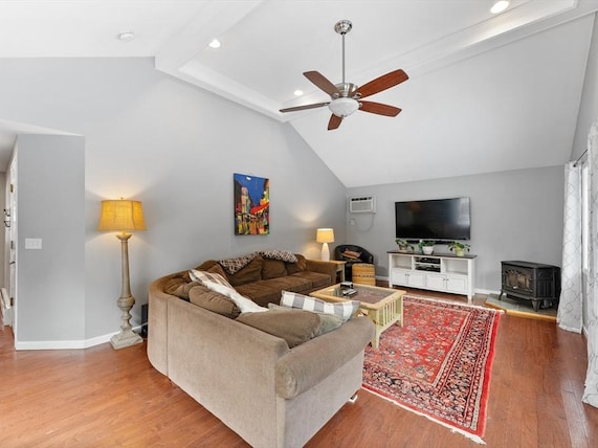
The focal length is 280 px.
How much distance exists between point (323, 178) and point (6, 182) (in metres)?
5.85

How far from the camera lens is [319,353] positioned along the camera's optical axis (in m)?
1.57

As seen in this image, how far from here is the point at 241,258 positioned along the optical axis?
4.38 metres

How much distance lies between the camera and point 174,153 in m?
3.75

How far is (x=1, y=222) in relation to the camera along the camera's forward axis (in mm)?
5105

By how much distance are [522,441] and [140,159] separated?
4.24 metres

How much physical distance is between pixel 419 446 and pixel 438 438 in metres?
0.16

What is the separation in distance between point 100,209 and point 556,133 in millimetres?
6111

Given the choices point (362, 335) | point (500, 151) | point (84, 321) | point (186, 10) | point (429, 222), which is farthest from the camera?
point (429, 222)

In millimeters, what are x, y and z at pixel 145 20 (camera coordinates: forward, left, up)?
(2582, 1416, 1869)

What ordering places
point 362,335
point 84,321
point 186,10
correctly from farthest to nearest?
1. point 84,321
2. point 186,10
3. point 362,335

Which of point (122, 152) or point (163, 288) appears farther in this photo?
point (122, 152)

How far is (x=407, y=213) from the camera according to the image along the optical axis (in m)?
5.99

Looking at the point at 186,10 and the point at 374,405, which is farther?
the point at 186,10

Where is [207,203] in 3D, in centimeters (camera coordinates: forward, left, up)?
(418, 135, 30)

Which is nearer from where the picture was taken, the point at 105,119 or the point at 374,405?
the point at 374,405

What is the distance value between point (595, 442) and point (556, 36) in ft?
12.0

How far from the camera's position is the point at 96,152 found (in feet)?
10.1

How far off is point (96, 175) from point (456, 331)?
453 centimetres

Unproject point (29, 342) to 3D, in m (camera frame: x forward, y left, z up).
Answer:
(2.95, 2.85, -1.26)

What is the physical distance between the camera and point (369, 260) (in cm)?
630

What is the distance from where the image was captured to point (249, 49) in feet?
10.9

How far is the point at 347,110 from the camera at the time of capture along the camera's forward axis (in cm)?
273
